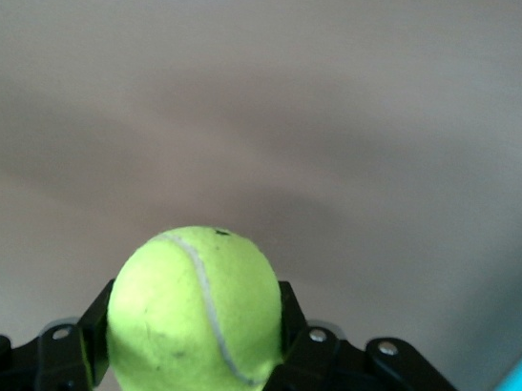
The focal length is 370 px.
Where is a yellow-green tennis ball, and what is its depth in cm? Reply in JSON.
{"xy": [196, 305], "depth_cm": 11.1}
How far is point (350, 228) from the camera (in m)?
0.251
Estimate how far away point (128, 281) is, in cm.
12.2
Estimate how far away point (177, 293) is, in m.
0.113
